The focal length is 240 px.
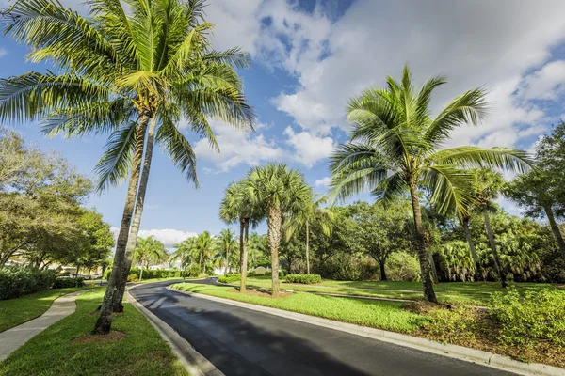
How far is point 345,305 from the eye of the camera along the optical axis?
9758 mm

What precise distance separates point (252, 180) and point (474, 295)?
13664 millimetres

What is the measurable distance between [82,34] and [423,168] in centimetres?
1161

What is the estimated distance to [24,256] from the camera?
28297mm

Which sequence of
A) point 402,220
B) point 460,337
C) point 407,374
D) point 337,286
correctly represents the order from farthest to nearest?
point 402,220, point 337,286, point 460,337, point 407,374

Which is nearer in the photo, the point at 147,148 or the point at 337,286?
the point at 147,148

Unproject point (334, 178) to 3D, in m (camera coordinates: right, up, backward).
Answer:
(2.20, 0.42, -10.28)

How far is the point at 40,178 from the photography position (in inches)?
666

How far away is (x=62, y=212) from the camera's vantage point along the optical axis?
1830 cm

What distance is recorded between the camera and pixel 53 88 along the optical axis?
6.91 m

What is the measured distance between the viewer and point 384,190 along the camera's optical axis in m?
11.5

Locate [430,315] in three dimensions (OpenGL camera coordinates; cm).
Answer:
(421, -362, -694)

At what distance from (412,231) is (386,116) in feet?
61.2

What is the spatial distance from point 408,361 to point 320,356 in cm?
180

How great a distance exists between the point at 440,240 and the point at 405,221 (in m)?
5.61

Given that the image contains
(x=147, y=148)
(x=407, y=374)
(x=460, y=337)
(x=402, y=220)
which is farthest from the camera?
(x=402, y=220)

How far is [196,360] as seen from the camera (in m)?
5.24

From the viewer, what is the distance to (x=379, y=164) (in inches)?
395

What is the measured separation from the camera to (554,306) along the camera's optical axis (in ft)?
17.4

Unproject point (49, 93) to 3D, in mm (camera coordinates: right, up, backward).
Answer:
(-6535, 2654, -6852)

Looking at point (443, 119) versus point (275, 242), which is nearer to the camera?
point (443, 119)

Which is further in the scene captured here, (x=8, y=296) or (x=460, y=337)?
(x=8, y=296)

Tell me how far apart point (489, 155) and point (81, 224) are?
31.1 metres
